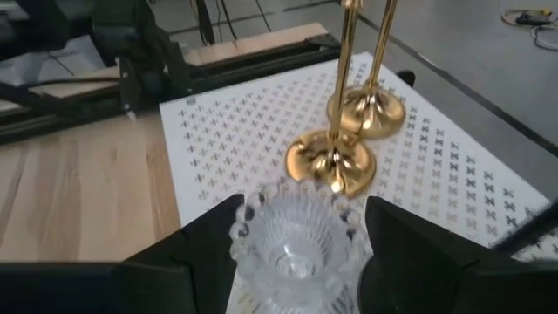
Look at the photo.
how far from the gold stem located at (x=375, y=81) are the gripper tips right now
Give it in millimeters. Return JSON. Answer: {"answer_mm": 160}
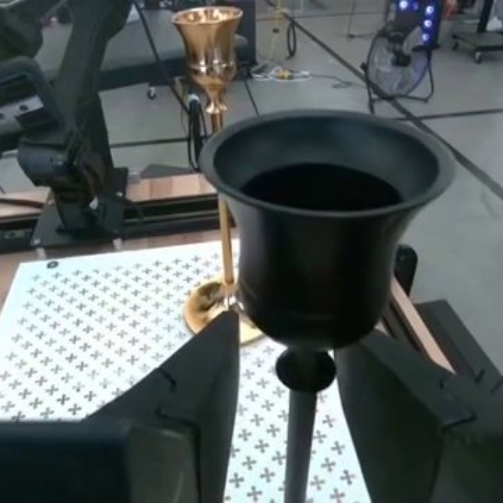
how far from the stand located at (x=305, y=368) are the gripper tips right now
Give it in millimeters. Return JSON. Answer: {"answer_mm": 16}
